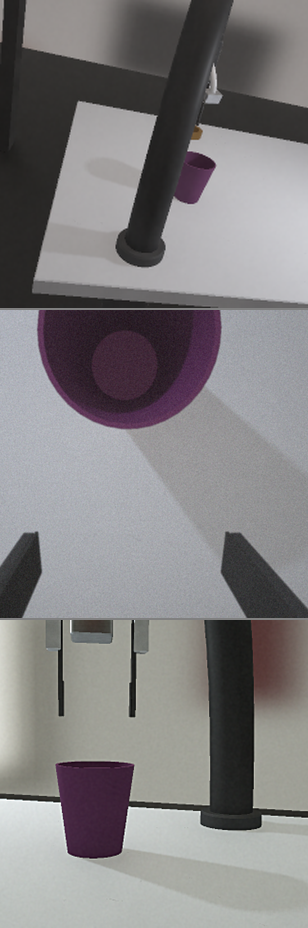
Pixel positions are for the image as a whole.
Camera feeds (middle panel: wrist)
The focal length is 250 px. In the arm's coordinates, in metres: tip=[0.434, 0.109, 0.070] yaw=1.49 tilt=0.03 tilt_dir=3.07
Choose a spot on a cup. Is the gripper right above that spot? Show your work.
Cup: at (129, 347)
Where the gripper would land: (123, 458)
Offset right in the image ≈ 0.004 m
Offset up in the image ≈ 0.098 m
Image right, in the arm's axes = (cos(yaw), sin(yaw)) = (cos(1.49), sin(1.49)) = (0.081, 0.997)
Image up, in the arm's axes = (-sin(yaw), cos(yaw)) = (-0.997, 0.081)
Move = offset right × image right + offset up × image up = 0.004 × (0.081, 0.997) + 0.098 × (-0.997, 0.081) = (-0.097, 0.012) m
Target = tip + move = (0.434, 0.109) + (-0.097, 0.012) = (0.337, 0.121) m
Length of the move = √((-0.097)² + 0.012²) = 0.098 m
Lined up (within 0.02 m)? 0.098 ≥ 0.02, so no
